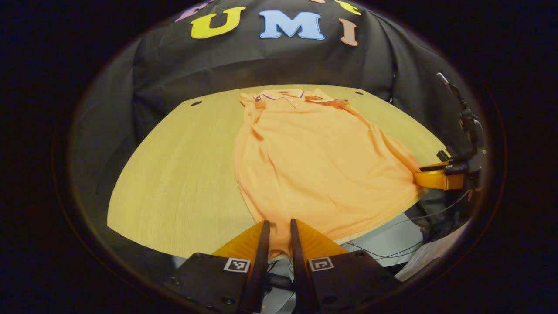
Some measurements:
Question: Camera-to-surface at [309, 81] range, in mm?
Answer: 685 mm

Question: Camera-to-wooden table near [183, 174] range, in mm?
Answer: 212 mm

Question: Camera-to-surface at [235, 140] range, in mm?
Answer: 280 mm

